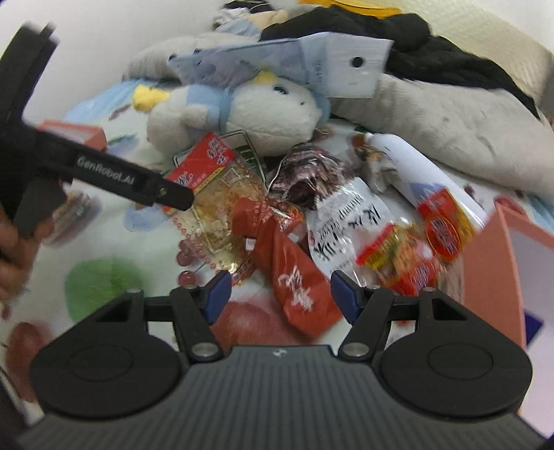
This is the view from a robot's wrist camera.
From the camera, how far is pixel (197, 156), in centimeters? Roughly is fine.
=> 28 centimeters
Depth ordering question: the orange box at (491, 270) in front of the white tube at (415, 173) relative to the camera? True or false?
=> true
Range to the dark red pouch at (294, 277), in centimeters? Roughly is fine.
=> 20 centimeters
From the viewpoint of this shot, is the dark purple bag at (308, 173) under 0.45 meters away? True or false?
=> true
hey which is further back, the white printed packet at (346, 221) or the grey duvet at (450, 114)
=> the grey duvet
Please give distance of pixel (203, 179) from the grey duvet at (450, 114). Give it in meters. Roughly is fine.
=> 0.44 meters
